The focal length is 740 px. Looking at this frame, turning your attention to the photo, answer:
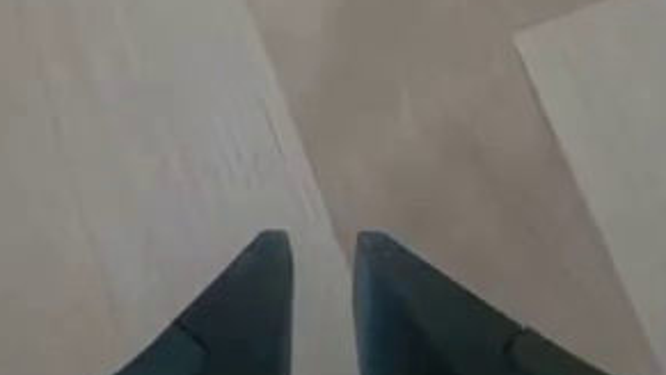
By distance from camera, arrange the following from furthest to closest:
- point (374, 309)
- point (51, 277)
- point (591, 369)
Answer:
point (51, 277) > point (374, 309) > point (591, 369)

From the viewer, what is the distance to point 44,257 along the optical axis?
0.143m

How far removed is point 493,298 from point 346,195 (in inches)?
1.33

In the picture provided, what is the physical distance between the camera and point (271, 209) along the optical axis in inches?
5.77

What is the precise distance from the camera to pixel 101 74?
150mm

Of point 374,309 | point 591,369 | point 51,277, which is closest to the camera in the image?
point 591,369

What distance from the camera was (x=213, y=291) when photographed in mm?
82

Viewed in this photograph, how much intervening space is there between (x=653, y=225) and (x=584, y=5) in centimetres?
4.6

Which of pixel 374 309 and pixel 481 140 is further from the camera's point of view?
pixel 481 140

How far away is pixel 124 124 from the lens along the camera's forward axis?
14.8 cm

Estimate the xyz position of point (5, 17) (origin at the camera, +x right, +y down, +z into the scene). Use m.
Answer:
(-0.070, -0.037, 0.151)

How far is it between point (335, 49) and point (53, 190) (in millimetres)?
64

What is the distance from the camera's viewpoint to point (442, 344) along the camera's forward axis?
0.073 meters

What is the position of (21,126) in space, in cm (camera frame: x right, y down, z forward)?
(-6.5, -1.3, 14.7)

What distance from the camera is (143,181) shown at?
14.6 cm

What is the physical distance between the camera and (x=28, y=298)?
0.141 meters

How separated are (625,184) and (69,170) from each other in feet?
0.360

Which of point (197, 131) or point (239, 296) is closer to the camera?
point (239, 296)

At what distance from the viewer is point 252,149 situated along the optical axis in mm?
148

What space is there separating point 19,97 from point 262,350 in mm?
104

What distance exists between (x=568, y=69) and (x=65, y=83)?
103 millimetres

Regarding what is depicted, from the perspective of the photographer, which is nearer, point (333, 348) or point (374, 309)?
point (374, 309)

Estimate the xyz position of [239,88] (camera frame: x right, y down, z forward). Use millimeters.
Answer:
(-20, -20, 150)
